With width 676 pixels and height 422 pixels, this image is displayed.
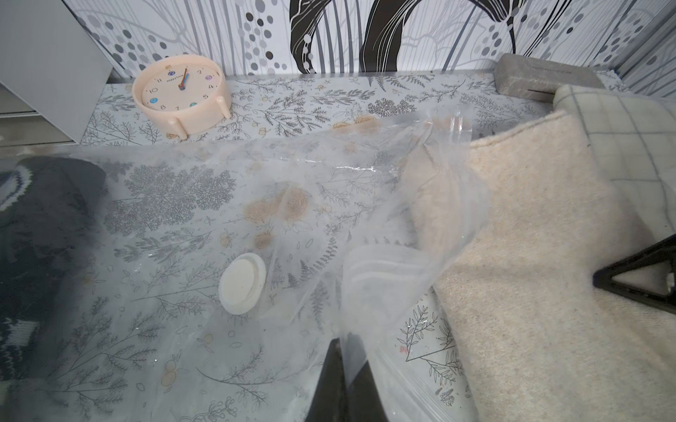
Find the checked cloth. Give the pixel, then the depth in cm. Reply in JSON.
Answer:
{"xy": [621, 138], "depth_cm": 31.2}

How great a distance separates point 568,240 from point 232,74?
0.55 meters

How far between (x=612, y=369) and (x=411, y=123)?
13.29 inches

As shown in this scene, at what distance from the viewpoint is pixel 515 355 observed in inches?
8.12

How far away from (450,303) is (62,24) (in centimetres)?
60.3

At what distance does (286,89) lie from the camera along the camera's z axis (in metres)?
0.40

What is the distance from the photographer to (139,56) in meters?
0.40

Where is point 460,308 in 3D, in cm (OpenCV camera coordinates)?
(11.4, 8.7, 23.0)

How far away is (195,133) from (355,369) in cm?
39.1

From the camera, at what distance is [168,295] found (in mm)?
258

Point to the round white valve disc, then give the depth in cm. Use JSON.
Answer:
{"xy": [242, 284], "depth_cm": 26.6}

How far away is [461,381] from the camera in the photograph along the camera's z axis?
23.1 centimetres

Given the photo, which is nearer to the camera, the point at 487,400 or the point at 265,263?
the point at 487,400

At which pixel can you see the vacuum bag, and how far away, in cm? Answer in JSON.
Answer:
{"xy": [366, 175], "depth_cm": 33.4}

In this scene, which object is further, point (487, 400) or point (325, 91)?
point (325, 91)

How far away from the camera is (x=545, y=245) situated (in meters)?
0.25

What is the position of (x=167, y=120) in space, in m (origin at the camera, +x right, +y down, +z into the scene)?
(-0.238, -0.118, 0.325)

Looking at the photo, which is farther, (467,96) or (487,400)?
(467,96)

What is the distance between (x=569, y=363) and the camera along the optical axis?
0.676 ft

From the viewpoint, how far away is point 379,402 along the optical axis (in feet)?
0.21
